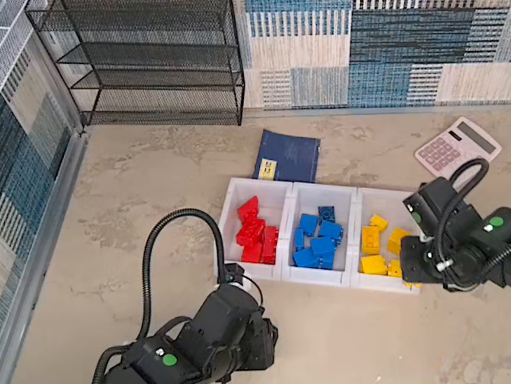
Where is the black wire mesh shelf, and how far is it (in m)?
(130, 44), 1.118 m
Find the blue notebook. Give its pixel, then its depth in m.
(280, 156), 1.137 m
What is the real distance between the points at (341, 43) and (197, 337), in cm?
71.2
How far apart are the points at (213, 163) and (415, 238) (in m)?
0.528
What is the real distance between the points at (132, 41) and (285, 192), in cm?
46.8
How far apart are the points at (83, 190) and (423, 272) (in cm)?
72.7
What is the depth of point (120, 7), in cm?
104.3
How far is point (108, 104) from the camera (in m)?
1.228
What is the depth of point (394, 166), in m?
1.128
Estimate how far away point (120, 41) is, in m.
1.110
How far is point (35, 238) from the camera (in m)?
1.082
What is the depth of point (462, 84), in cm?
122.8
